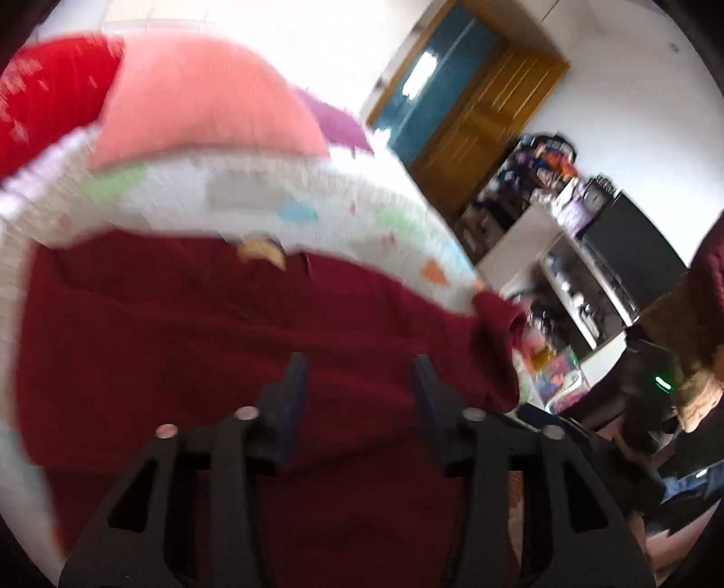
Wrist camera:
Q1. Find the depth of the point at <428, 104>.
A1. Looks like 2.566 metres.

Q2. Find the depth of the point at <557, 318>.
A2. Looks like 1.445 metres.

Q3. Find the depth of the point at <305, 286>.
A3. Looks like 0.272 metres.

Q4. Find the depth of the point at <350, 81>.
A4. Looks like 1.526 metres.

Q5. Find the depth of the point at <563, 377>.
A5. Looks like 1.136 metres.

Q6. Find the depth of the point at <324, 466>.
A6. Looks like 0.167 metres.

